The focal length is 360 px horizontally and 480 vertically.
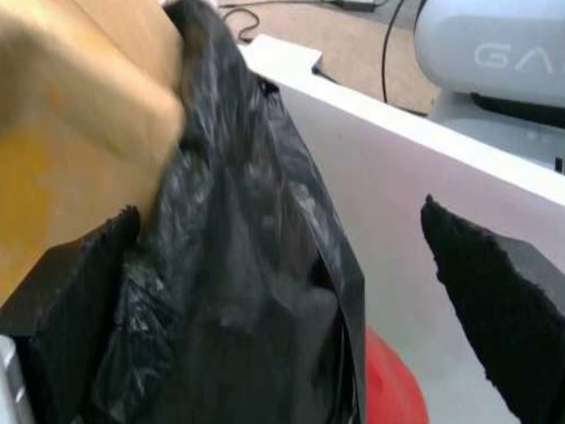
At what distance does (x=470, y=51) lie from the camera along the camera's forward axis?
617 millimetres

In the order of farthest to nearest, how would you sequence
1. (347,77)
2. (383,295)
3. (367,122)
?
(347,77) → (383,295) → (367,122)

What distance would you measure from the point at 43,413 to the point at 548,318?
11.1 centimetres

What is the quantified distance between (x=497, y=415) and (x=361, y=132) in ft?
0.99

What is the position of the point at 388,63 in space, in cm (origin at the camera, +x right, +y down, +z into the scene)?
(36.9, -39.1, 129.9)

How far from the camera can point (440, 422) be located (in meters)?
0.50

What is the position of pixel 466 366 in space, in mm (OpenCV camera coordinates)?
(209, 133, 426)

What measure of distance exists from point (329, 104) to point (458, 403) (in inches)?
12.92

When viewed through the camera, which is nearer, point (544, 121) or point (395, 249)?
point (395, 249)

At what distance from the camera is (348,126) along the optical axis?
1.185 ft

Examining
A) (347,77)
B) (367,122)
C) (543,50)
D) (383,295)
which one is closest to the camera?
(367,122)

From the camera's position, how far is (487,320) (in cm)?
10.2

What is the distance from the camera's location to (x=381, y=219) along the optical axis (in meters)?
0.39

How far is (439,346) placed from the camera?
43.8cm

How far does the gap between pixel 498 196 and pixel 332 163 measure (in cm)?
15.1

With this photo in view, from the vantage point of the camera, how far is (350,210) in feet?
1.35

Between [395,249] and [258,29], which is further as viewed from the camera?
[258,29]

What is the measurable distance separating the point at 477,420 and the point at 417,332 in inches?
4.46

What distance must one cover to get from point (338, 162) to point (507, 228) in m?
0.16

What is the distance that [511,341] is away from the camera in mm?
94

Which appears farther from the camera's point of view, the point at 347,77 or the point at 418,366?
the point at 347,77

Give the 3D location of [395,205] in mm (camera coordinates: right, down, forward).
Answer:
(114, -5, 376)

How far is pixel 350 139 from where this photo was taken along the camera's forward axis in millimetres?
366
